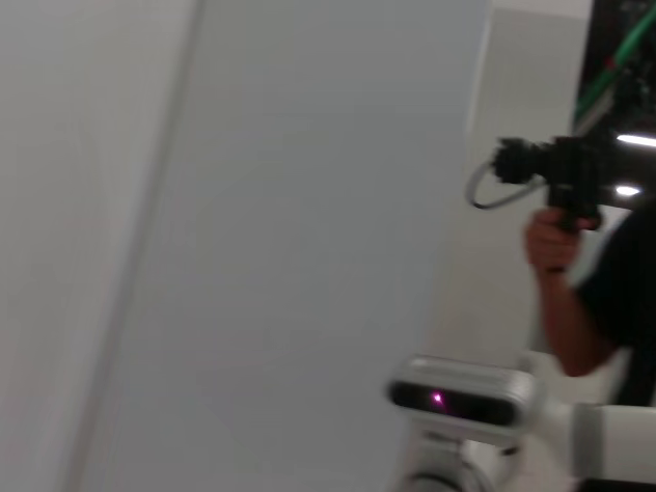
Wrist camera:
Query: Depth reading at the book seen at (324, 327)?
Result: Book not visible.
Query: Where in the image do you see a pale wall, and how far from the camera (in millimetres)?
Result: (255, 206), 749 mm
